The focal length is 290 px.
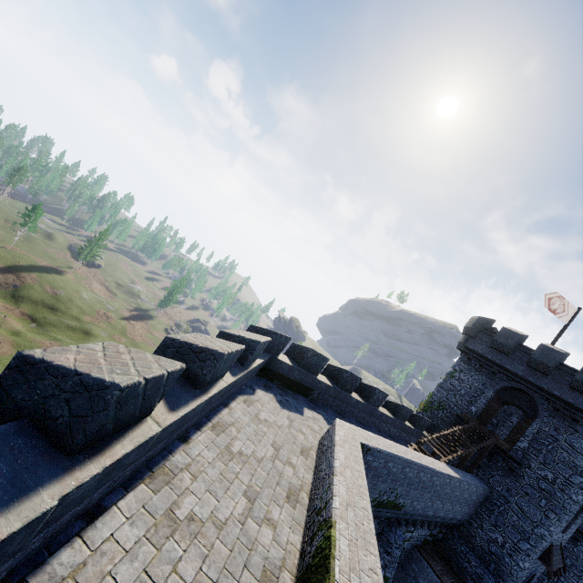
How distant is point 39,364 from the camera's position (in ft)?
10.2

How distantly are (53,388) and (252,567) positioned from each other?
401 cm

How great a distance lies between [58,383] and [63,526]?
5.30 feet

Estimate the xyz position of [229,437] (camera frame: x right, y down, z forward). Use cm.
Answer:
(-150, 352, 701)

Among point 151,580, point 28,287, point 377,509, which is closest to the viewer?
point 151,580

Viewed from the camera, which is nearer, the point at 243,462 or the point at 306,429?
the point at 243,462

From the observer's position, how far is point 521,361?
2122cm

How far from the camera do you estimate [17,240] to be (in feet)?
232

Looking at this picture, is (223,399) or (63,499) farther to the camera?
(223,399)

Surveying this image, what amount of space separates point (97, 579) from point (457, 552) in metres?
24.0

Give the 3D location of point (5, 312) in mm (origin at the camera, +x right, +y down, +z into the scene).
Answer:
(-50270, 3768, 51312)

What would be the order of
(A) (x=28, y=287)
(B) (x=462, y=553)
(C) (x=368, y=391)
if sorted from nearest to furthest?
(C) (x=368, y=391) → (B) (x=462, y=553) → (A) (x=28, y=287)

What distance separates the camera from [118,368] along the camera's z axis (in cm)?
339

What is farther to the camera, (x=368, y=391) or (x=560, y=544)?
(x=560, y=544)

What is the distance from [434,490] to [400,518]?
7.19 ft

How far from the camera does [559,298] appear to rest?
2100cm

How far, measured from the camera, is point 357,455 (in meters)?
8.50

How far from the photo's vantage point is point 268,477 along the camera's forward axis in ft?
21.8

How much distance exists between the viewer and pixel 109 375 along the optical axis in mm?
3107

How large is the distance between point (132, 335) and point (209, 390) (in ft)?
234

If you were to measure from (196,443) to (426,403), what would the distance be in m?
23.6

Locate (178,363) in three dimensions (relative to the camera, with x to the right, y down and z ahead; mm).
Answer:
(-1610, 1036, 4172)

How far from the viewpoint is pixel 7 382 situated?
315 cm
